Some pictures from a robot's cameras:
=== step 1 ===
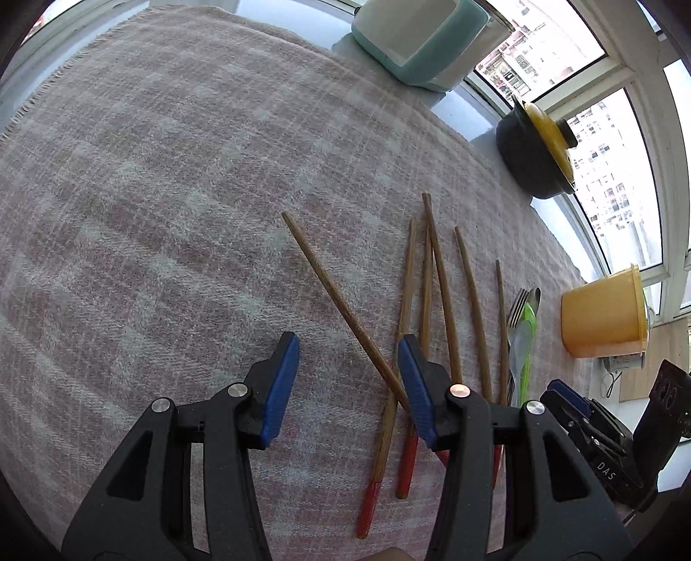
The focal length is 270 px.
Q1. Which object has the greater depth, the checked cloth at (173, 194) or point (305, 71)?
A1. Point (305, 71) lies farther out.

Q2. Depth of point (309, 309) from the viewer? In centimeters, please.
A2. It's 13.5 cm away.

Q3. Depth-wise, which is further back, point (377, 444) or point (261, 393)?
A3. That would be point (377, 444).

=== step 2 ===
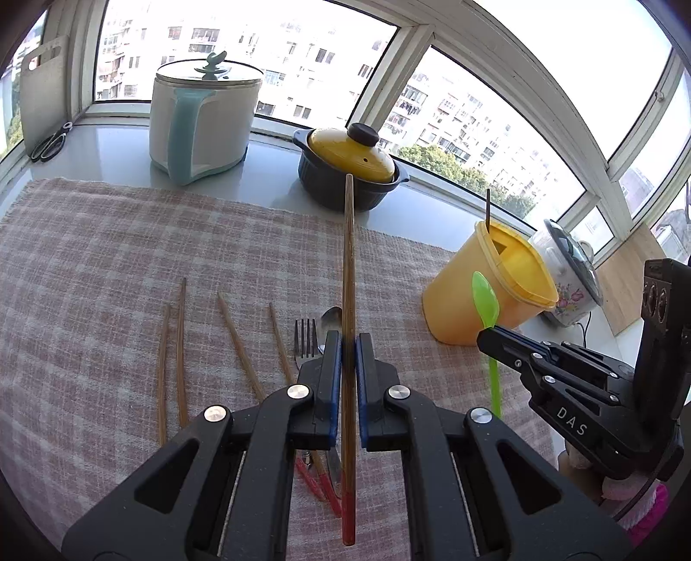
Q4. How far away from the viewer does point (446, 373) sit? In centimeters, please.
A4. About 30.4 cm from the camera.

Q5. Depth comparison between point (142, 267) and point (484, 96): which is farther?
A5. I'd go with point (484, 96).

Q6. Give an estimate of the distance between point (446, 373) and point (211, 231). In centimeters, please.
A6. Around 33.8 cm.

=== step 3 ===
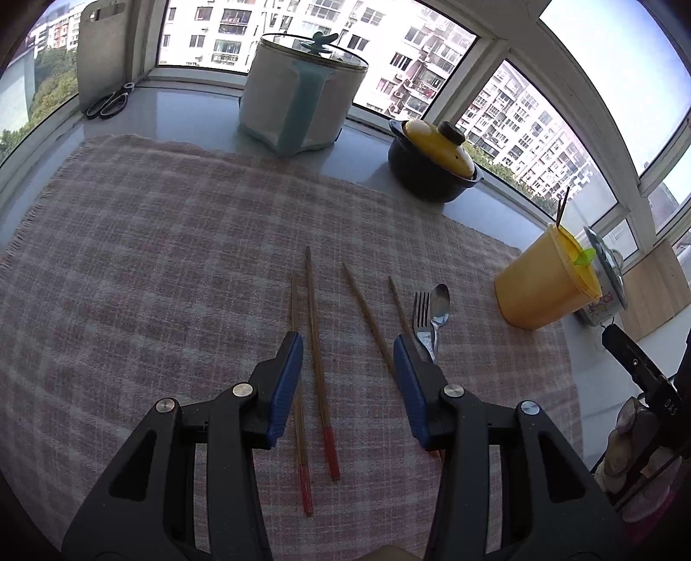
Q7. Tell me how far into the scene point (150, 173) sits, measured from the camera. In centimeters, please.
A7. 24.0 cm, roughly.

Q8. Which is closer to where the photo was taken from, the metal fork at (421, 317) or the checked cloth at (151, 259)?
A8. The checked cloth is closer.

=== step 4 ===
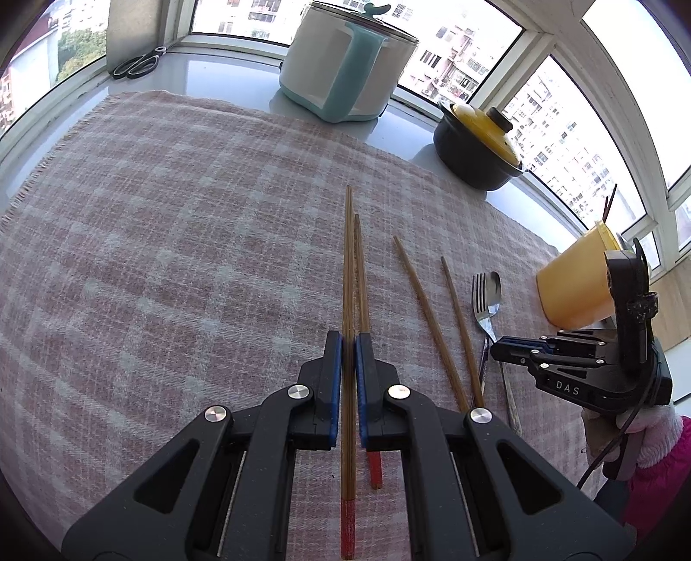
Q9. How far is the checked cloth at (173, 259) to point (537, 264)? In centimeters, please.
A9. Roughly 47.8 cm.

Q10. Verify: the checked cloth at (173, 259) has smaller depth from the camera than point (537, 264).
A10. Yes.

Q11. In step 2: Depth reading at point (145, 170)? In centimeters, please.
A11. 29.7 cm, roughly.

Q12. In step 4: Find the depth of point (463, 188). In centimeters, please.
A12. 36.3 cm or so.

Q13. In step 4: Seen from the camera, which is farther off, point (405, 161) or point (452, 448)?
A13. Point (405, 161) is further away.

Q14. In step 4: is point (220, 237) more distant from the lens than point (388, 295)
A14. No.

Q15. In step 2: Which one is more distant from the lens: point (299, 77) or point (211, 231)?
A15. Looks like point (299, 77).

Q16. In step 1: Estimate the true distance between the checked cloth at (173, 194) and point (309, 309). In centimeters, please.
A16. roughly 9.6 cm

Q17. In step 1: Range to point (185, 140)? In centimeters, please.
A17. Point (185, 140) sits about 12.3 cm away.

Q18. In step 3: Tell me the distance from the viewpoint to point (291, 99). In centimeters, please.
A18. About 24.9 cm from the camera.

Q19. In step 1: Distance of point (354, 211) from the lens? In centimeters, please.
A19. That's 16.4 cm.

